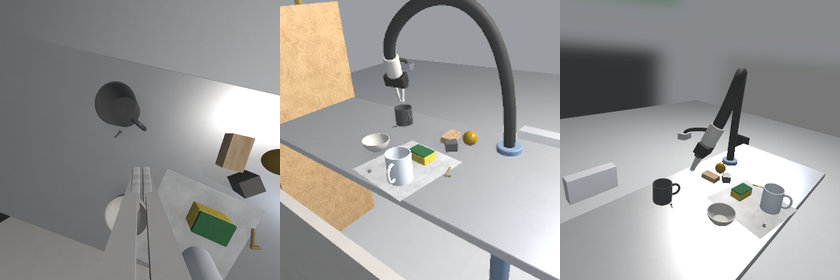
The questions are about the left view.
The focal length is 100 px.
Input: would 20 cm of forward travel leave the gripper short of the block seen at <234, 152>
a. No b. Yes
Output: a.
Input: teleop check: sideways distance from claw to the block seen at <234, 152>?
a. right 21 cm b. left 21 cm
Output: a.
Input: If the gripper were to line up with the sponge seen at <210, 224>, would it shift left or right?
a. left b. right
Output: b.
